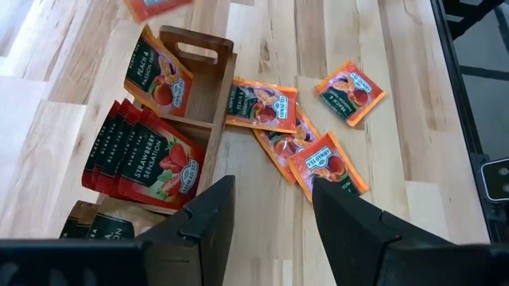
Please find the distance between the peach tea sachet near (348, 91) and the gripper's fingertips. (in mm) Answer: About 248 mm.
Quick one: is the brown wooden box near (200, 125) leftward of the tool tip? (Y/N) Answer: Y
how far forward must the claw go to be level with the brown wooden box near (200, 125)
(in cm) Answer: 12.1 cm more.
